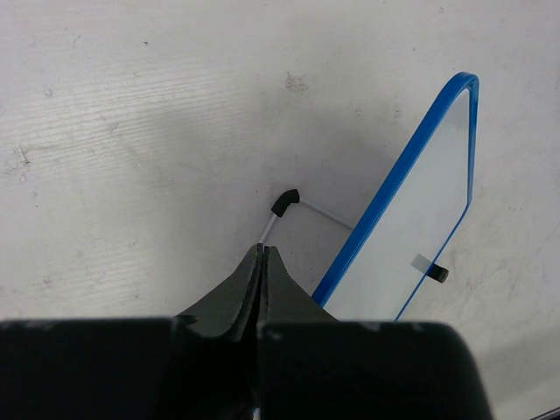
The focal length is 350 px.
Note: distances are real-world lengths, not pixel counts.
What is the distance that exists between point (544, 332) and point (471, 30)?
0.354 m

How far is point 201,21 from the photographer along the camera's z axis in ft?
0.765

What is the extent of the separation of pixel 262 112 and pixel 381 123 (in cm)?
10.3

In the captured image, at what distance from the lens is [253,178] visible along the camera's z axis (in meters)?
0.267

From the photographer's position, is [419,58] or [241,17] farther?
[419,58]

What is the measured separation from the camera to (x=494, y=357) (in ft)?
1.286

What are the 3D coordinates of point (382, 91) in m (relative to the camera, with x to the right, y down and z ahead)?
(0.086, -0.100, 0.281)

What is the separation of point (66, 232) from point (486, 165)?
366 millimetres

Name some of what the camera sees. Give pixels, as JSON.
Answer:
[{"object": "thin wire leg", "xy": [269, 227]}]

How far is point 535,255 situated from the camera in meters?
0.374

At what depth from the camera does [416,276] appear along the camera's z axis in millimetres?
294

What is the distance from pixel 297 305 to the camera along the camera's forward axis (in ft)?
0.270

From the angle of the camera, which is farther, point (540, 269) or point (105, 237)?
point (540, 269)

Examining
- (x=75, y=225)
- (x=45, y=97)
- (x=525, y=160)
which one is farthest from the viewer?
(x=525, y=160)

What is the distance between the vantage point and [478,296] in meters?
0.363

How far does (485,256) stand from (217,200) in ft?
0.924

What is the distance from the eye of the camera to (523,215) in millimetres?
356

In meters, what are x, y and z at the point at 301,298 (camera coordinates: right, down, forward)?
(0.006, 0.022, 0.087)
